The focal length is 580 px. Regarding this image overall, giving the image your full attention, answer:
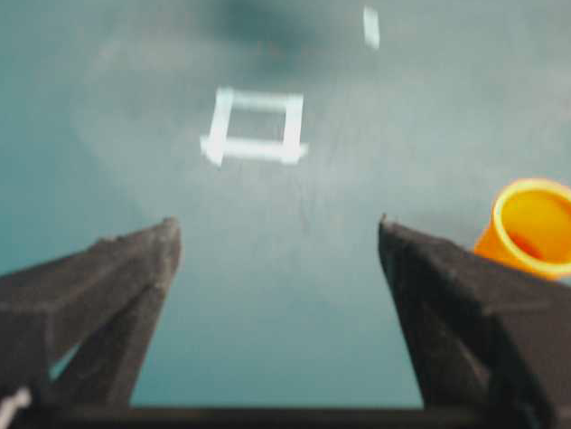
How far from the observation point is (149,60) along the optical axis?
1.508 ft

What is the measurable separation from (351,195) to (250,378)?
5.67 inches

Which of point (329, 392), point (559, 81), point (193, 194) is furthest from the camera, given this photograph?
point (559, 81)

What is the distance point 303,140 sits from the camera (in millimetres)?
425

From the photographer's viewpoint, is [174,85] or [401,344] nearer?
[401,344]

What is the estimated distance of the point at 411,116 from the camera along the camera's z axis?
44.4cm

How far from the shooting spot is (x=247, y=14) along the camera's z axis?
493 mm

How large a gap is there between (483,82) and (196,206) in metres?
0.255

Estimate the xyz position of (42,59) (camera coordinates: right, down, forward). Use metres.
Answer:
(-0.194, -0.124, 0.455)

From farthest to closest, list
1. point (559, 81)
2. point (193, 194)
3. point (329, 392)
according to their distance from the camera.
1. point (559, 81)
2. point (193, 194)
3. point (329, 392)

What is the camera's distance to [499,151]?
430mm

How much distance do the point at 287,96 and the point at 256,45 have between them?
61 mm

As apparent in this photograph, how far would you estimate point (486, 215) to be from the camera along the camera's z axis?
39.9 cm

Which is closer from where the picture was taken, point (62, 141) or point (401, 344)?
point (401, 344)

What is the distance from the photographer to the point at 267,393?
12.92 inches

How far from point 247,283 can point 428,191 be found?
146mm

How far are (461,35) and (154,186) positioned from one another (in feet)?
0.965

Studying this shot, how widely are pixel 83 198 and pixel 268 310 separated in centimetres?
14.9

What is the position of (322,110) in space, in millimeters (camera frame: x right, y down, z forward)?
(29, -79, 441)

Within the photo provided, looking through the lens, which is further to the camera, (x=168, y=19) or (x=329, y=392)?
(x=168, y=19)

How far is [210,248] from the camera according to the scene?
37.4 cm

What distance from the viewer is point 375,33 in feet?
1.608

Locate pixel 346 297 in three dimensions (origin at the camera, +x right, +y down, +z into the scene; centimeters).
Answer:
(3.8, 5.2, 36.1)
